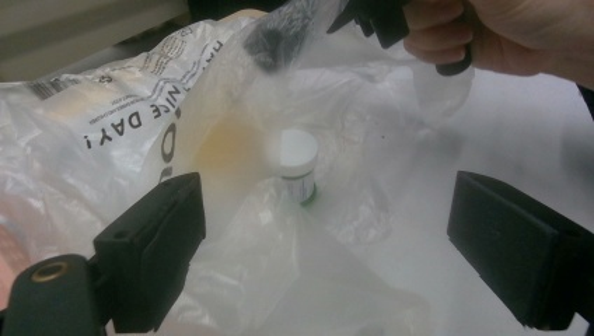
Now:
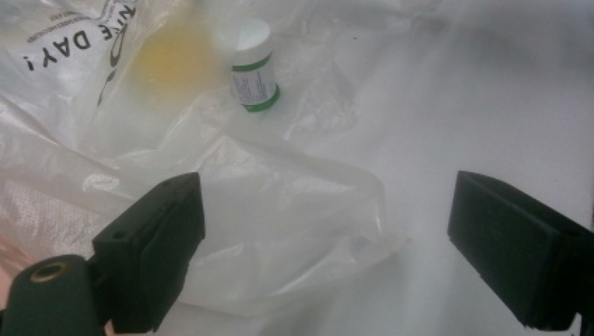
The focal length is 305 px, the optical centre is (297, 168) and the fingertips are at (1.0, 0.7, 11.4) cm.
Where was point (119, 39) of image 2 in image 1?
[168, 120]
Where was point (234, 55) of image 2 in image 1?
[284, 166]
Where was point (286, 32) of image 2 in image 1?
[320, 124]
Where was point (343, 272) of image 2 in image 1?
out of view
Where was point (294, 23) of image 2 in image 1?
[329, 115]
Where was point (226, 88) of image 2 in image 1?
[271, 180]
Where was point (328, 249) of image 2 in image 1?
out of view
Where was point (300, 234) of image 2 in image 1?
out of view
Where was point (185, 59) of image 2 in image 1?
[229, 147]
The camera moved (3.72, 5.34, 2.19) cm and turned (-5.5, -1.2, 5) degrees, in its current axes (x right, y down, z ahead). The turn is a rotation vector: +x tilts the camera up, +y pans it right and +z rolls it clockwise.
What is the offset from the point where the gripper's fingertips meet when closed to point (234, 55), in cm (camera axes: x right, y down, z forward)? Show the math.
In image 1: (284, 166)
Lens distortion: small
With the camera's turn undone = (284, 166) rotated by (5.5, 1.2, -5) degrees = (289, 138)
Parallax in y = 138 − 55 = 83 px
Pixels from centre = 138 − 168 = -30 px
Depth = (focal length × move down − pixels from centre × move ahead) / parallax = (305 × 5.34 − (-30) × 2.19) / 83 = (1628.7 − (-65.7)) / 83 = 1694.4 / 83 = 20.4 cm
Right of the camera = (x − centre x) × depth / focal length = (234 − 297) × 20.4 / 305 = -4.2 cm
Down from the camera = (y − centre y) × depth / focal length = (55 − 168) × 20.4 / 305 = -7.6 cm
Offset = (right, down, depth) − fingertips = (-4.2, -7.6, 20.4) − (1.0, 0.7, 11.4) = (-5.2, -8.3, 9.0) cm
If I closed now, would that point be between the fingertips? no
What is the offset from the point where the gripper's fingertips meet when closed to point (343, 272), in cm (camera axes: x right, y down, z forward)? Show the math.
In image 1: out of view, so can't triangulate
Depth ≈ 16.2 cm
Right of the camera = (x − centre x) × depth / focal length = (343 − 297) × 16.2 / 305 = 2.4 cm
Down from the camera = (y − centre y) × depth / focal length = (272 − 168) × 16.2 / 305 = 5.5 cm
Offset = (right, down, depth) − fingertips = (2.4, 5.5, 16.2) − (1.0, 0.7, 11.4) = (1.4, 4.8, 4.8) cm
If I closed now, would that point be between the fingertips? no
